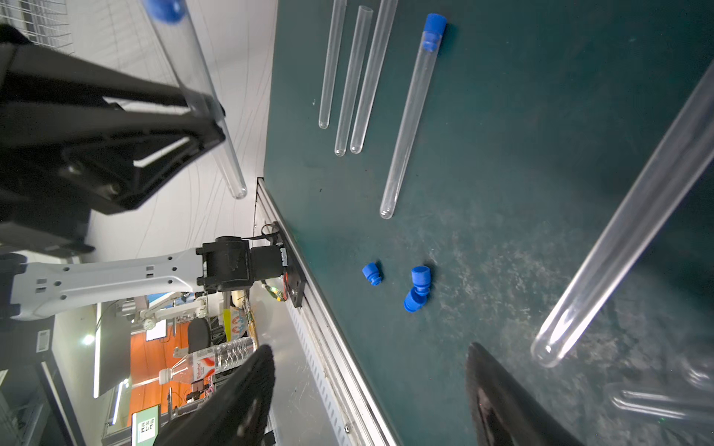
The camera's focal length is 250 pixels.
I'd like the distance from the camera to the bright blue plastic stopper at (435, 25).
~20 cm
My camera shows the bright blue plastic stopper at (435, 25); should I move up or down in this frame to point straight at it?
Up
Where's the bright blue plastic stopper at (435, 25) relative to the claw, left or right?
Right
